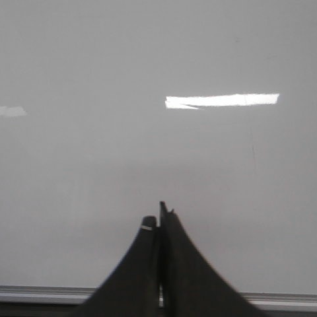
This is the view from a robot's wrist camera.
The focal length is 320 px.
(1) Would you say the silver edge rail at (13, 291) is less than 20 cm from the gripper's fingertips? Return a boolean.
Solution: false
